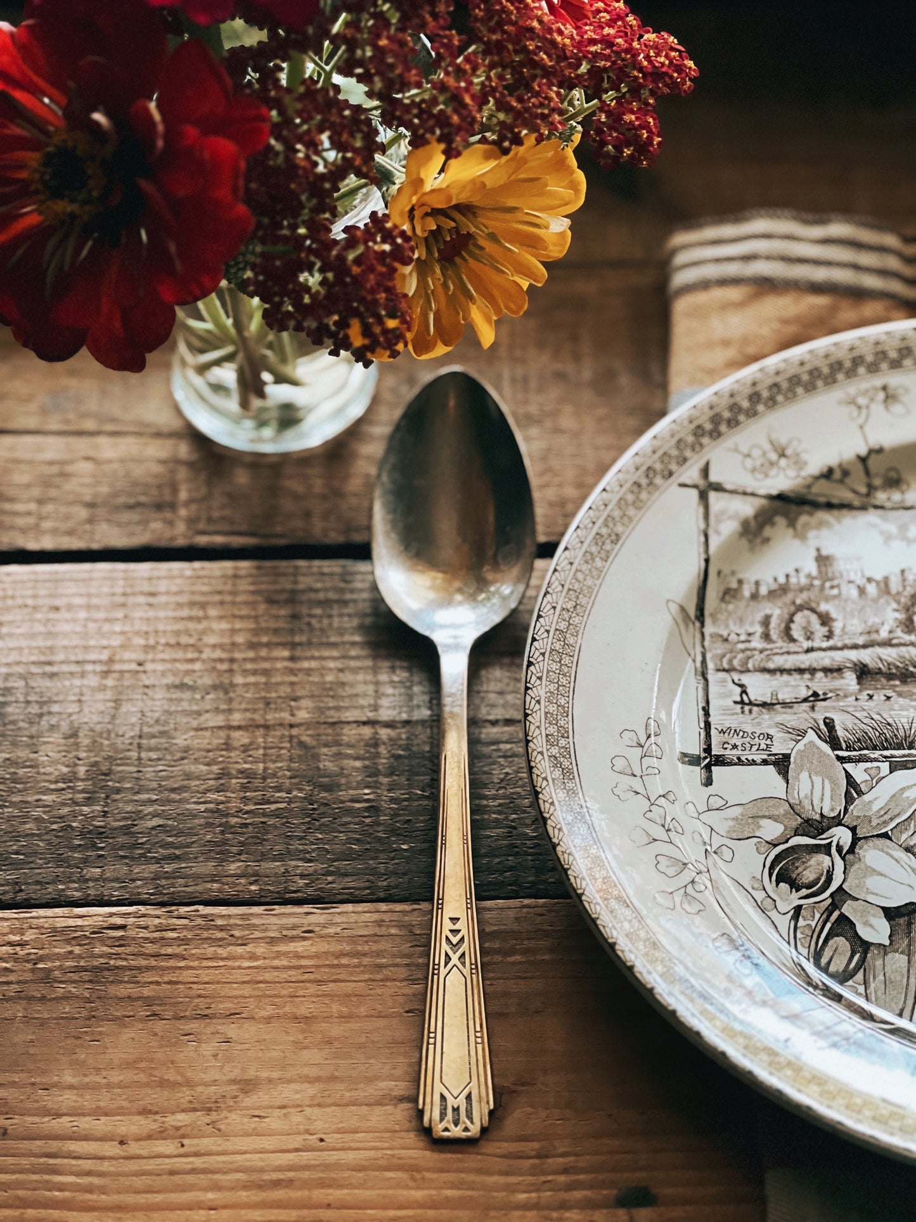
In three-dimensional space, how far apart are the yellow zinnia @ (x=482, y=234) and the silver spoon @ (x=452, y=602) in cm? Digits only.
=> 11
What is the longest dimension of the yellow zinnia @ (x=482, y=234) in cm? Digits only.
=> 5
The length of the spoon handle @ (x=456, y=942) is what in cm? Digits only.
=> 11
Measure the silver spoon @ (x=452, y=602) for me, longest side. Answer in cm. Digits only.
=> 21
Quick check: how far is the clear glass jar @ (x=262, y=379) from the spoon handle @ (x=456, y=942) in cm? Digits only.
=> 16
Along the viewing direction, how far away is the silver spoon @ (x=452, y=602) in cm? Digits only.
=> 39
